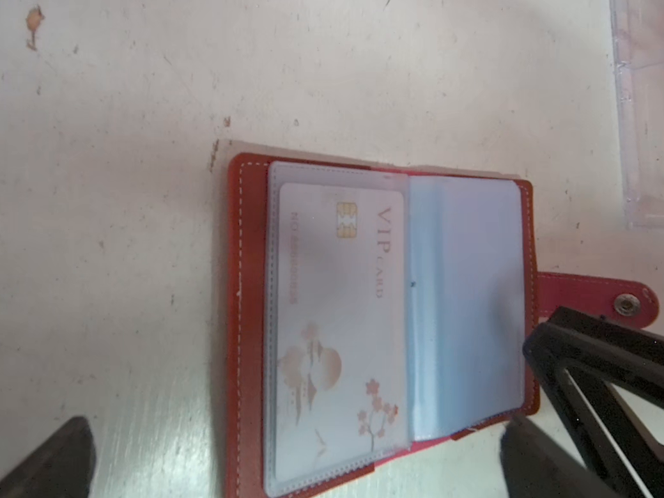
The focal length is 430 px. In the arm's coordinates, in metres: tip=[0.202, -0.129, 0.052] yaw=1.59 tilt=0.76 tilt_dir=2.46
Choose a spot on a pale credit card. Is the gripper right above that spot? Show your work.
Pale credit card: pixel (333, 330)
Where the gripper would land: (222, 393)
Error right in the picture: about 0.037 m
Error up in the picture: about 0.014 m
Picture right, in the arm's axes = (cos(yaw), sin(yaw)) = (cos(1.59), sin(1.59)) = (-0.019, 1.000)
Picture up, in the arm's axes = (-sin(yaw), cos(yaw)) = (-1.000, -0.019)
Move = error right * picture right + error up * picture up = 0.037 * (-0.019, 1.000) + 0.014 * (-1.000, -0.019) = (-0.015, 0.037) m
Goal = tip + move = (0.202, -0.129) + (-0.015, 0.037) = (0.187, -0.092) m
Distance to move = sqrt((-0.015)^2 + 0.037^2) = 0.040 m
Lined up (within 0.02 m)? 0.040 >= 0.02, so no
